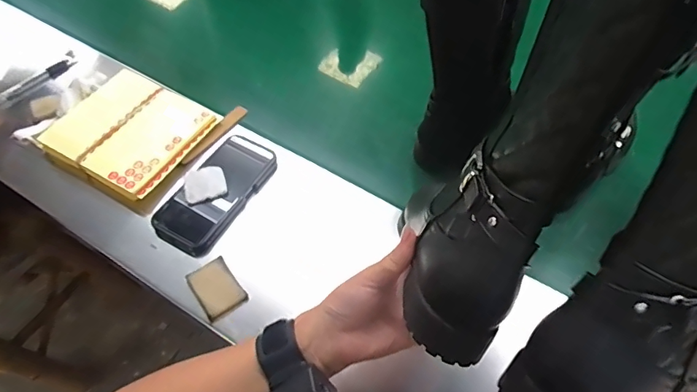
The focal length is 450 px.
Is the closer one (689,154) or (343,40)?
(689,154)

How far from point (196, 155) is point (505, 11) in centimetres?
41.7

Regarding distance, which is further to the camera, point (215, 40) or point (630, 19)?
point (215, 40)

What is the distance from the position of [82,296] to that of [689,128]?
136.9 centimetres

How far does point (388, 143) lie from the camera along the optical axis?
1.439 meters

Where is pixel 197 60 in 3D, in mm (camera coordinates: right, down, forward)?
(-536, -481, 1615)

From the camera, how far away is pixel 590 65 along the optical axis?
0.701ft

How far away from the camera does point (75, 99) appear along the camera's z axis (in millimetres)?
646

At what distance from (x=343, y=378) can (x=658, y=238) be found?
1.418ft

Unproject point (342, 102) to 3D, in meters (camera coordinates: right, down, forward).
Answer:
(-0.018, -0.280, 1.363)

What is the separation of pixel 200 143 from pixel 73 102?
19.9cm

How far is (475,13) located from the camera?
45.8 cm

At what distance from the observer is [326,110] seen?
1359mm

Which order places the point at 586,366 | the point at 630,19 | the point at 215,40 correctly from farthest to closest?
the point at 215,40 → the point at 586,366 → the point at 630,19

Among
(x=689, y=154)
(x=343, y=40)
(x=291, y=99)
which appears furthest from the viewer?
(x=291, y=99)

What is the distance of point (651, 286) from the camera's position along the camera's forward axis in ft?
0.768

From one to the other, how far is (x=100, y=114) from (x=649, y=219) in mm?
641

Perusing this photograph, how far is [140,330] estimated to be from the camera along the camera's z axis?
128.5 centimetres

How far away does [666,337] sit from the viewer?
0.808 feet

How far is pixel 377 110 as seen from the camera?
1400 millimetres

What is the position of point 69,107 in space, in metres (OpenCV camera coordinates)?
(-0.392, -0.125, 0.643)

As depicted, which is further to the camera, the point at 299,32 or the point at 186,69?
the point at 186,69

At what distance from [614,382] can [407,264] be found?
155 mm
